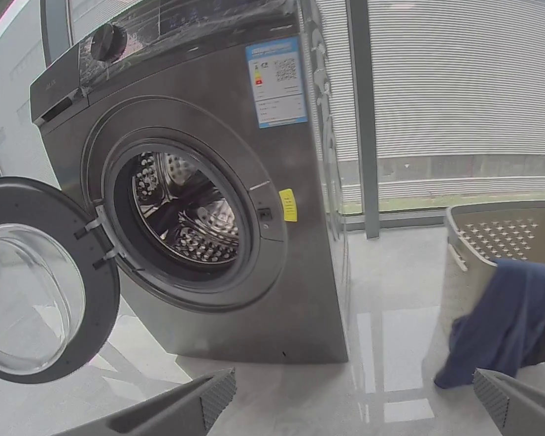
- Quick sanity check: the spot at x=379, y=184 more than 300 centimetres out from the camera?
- no
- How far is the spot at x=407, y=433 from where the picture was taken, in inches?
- I'd estimate 14.9 inches.
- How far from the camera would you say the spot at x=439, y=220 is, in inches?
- About 40.1 inches from the camera.
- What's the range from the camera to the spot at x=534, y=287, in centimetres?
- Depth: 27.1 centimetres.
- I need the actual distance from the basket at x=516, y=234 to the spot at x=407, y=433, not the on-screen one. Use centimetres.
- My estimate is 58.8 centimetres.
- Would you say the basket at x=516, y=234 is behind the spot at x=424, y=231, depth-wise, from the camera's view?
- no
